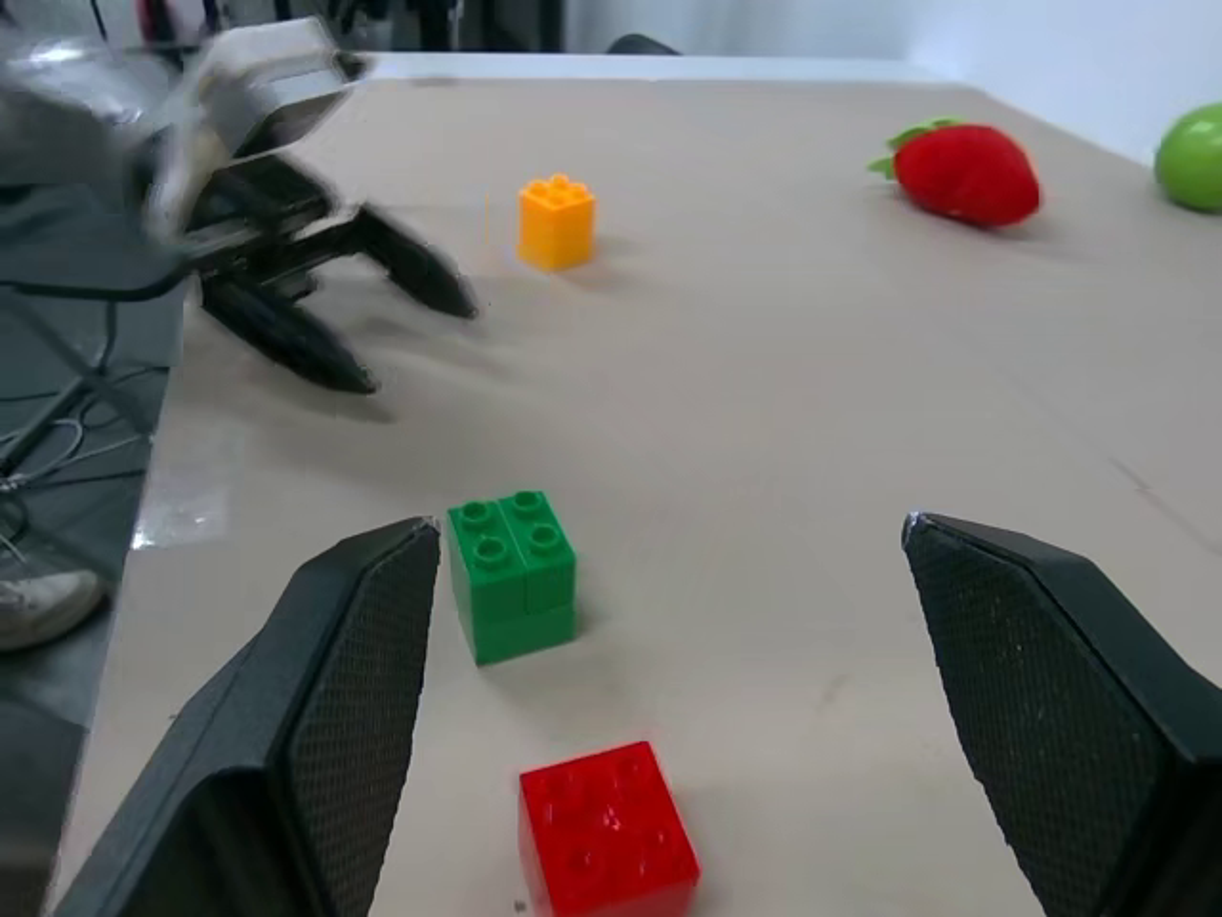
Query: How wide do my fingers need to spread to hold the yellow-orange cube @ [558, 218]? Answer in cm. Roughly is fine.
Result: About 4 cm, judging by the image.
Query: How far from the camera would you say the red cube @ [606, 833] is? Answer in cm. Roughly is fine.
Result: 15 cm.
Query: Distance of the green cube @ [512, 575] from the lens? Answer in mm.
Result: Its depth is about 200 mm.
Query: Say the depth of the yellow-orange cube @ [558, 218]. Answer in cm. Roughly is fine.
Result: I'd estimate 39 cm.
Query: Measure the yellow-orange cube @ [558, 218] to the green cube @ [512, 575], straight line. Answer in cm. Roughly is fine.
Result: They're about 24 cm apart.
